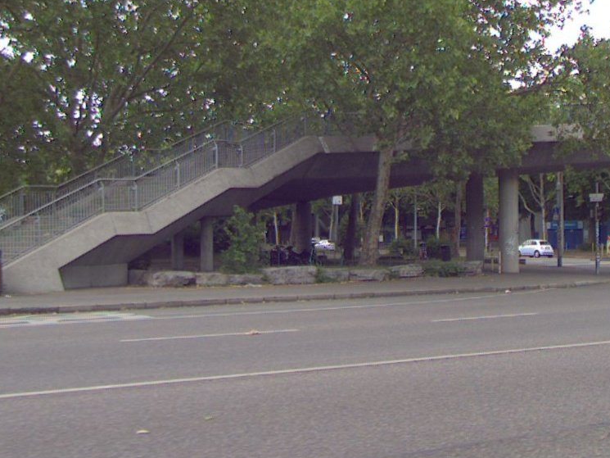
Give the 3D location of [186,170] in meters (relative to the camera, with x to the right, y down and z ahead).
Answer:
(-3.78, -1.77, 25.54)

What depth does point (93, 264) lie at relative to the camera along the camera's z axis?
22.6 metres

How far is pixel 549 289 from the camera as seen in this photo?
21.8 m

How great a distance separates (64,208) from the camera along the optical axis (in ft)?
84.8

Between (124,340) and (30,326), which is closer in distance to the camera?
(124,340)

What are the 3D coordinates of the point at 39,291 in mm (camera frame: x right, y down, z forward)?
(-6082, 1370, 18409)

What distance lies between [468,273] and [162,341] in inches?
697

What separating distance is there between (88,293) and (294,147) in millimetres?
11326

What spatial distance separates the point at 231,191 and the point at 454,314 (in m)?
12.9

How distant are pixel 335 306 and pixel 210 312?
258cm

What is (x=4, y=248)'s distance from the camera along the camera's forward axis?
69.9 feet

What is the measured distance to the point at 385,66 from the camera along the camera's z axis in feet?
73.4

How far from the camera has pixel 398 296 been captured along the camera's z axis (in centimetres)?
1931

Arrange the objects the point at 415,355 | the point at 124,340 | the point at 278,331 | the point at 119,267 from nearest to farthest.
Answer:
the point at 415,355 → the point at 124,340 → the point at 278,331 → the point at 119,267

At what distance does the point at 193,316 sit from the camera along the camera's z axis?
1424 centimetres

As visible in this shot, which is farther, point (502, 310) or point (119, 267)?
point (119, 267)

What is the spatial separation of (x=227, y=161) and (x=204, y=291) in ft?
24.0

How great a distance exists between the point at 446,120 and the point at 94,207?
1026 centimetres

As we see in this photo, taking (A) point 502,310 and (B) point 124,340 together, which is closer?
(B) point 124,340

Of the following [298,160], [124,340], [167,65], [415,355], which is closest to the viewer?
[415,355]

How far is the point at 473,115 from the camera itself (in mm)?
23472

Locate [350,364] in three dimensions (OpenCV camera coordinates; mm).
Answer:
(494, 1399, 8690)

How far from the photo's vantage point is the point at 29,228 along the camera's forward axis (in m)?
22.9
